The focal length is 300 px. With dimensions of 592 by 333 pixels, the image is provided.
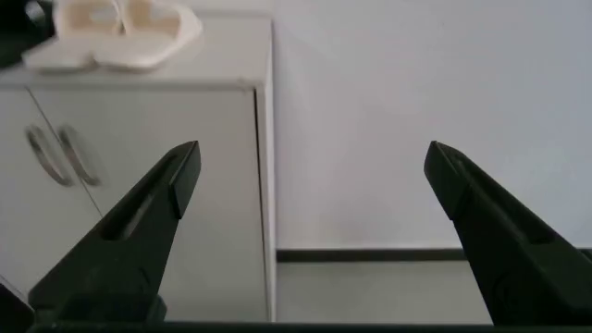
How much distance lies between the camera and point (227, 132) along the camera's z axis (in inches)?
15.57

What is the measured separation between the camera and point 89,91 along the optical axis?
1.173 ft

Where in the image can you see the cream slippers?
(117, 33)

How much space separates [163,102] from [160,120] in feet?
0.087

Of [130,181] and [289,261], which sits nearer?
[130,181]

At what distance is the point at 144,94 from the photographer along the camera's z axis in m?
0.364

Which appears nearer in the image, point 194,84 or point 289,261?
point 194,84

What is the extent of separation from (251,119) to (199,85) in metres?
0.074

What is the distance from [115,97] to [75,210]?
0.711 feet

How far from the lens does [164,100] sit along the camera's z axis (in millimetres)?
368

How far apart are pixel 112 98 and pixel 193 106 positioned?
9.7 cm

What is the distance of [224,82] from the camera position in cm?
35.8

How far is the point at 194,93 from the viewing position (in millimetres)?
364

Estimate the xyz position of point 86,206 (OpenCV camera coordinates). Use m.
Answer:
(-0.318, 0.062, 0.458)

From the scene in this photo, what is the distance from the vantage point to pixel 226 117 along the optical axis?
384 millimetres

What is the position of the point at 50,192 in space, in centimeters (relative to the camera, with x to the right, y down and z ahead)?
(-35.5, 3.9, 43.5)

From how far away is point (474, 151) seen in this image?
0.730 meters
